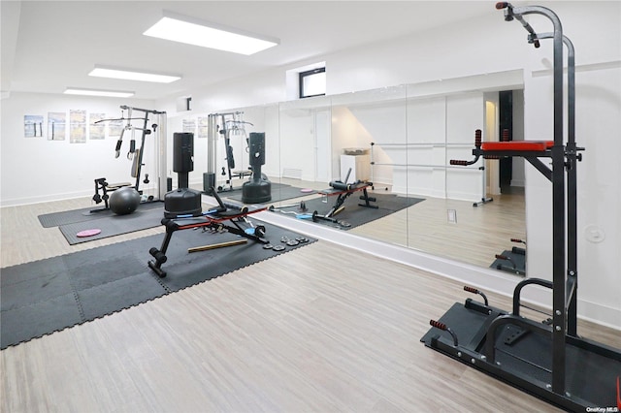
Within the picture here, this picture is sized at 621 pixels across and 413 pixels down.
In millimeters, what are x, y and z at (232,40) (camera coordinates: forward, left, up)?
(3637, 850, 1810)

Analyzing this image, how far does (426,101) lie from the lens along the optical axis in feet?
11.2

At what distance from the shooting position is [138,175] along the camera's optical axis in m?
6.62

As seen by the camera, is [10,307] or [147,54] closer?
[10,307]

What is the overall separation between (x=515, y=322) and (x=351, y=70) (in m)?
3.21

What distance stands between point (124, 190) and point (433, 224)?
5156 millimetres

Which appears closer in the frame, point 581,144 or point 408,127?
point 581,144

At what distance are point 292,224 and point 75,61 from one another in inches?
146

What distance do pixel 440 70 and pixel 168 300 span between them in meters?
3.22

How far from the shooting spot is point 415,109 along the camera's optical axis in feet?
11.6

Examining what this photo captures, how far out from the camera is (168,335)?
7.39 feet

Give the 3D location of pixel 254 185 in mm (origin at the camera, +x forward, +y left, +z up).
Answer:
(5898, 984, 368)

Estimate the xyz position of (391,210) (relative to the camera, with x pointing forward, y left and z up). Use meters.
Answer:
(4.13, -1.00, -0.05)

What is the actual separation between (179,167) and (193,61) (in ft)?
4.96

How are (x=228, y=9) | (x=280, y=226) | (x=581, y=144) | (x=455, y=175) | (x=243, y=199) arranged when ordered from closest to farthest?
(x=581, y=144) < (x=228, y=9) < (x=455, y=175) < (x=280, y=226) < (x=243, y=199)

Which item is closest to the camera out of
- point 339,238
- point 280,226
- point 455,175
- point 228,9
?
point 228,9

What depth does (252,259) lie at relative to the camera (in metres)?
3.69

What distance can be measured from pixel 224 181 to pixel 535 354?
6061 millimetres

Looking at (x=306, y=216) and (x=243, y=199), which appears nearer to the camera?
(x=306, y=216)

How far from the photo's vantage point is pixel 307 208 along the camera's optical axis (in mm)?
5121

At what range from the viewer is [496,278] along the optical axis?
2.82m

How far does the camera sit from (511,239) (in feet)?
9.51

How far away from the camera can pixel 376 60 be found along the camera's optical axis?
3.71 meters
